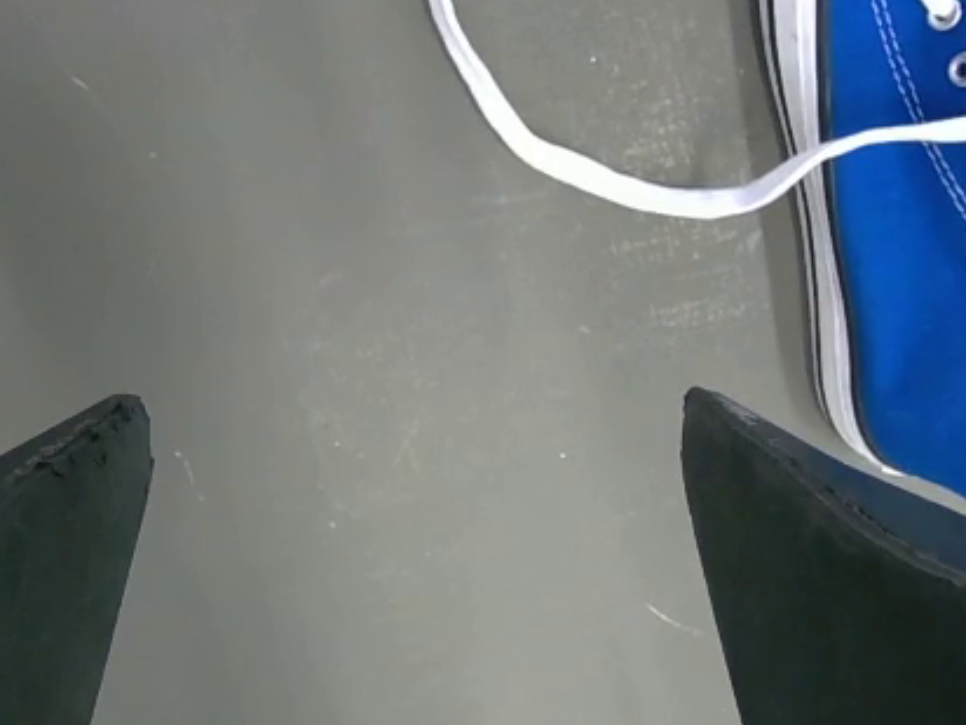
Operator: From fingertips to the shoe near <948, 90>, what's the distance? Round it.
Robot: It measures 20 centimeters.
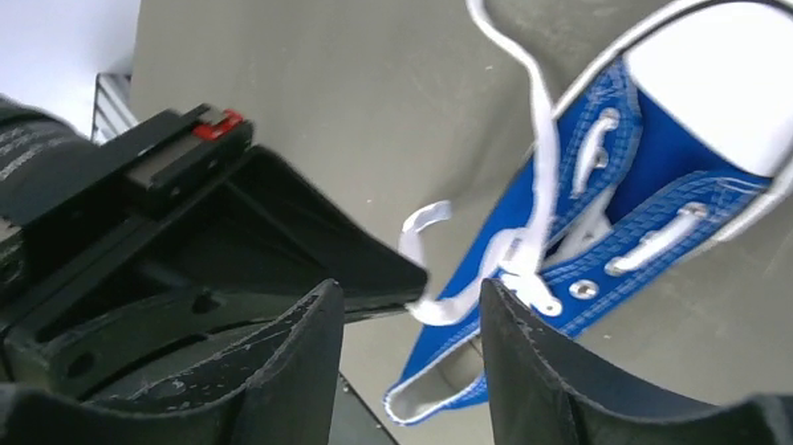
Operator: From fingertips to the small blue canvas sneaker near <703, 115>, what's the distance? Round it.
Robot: It measures 13 centimeters.
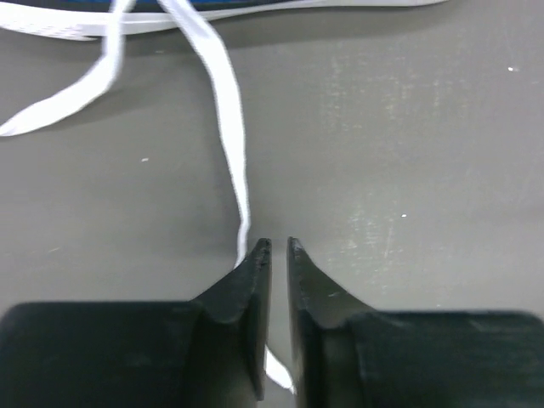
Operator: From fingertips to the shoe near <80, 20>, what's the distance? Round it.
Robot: It measures 12 centimeters.
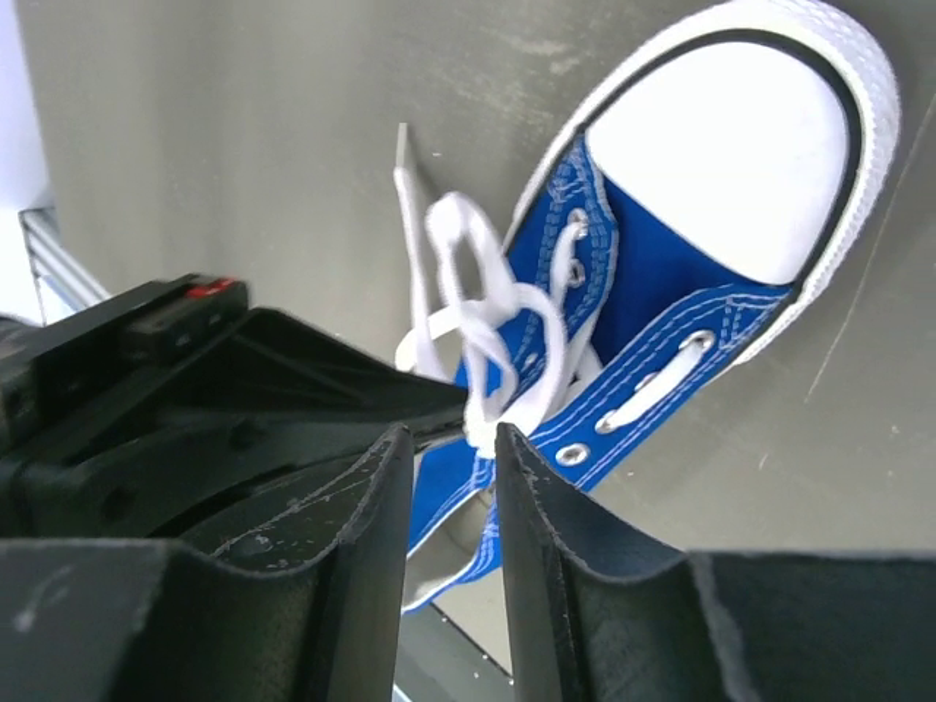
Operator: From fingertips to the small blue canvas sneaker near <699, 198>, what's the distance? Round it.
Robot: It measures 9 centimeters.
